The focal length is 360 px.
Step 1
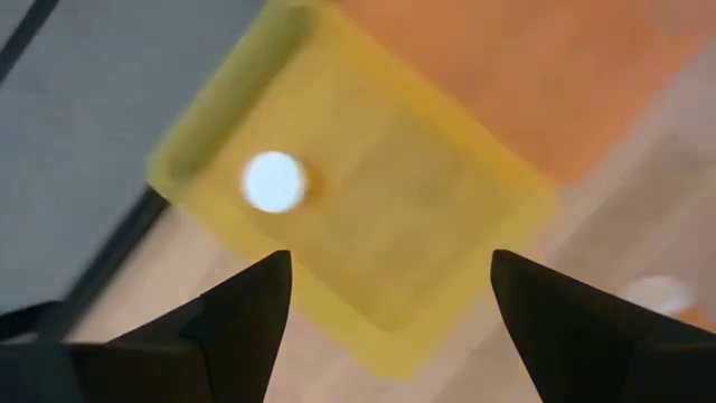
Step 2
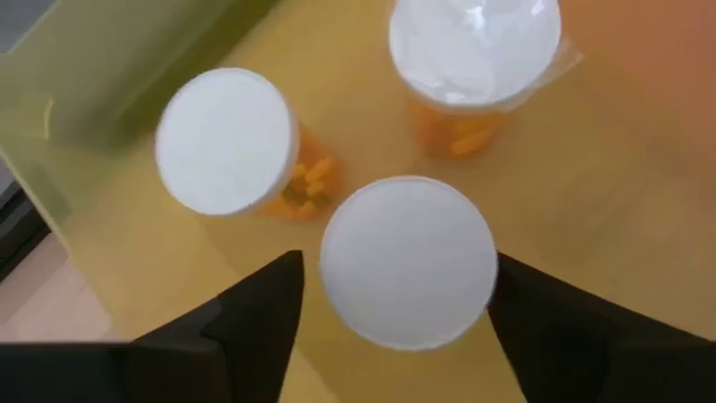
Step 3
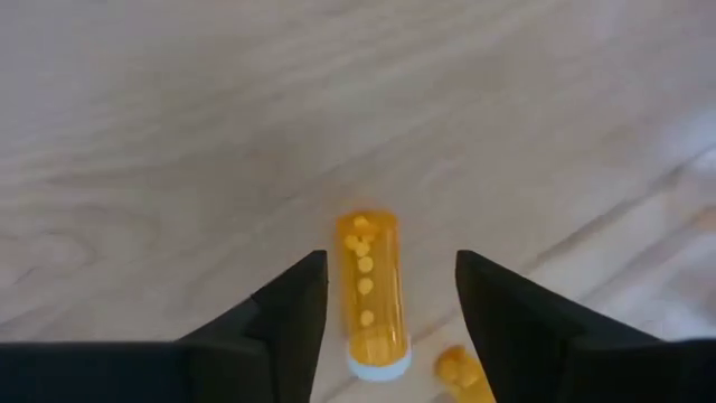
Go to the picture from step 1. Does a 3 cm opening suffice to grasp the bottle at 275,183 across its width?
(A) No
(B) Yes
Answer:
(A)
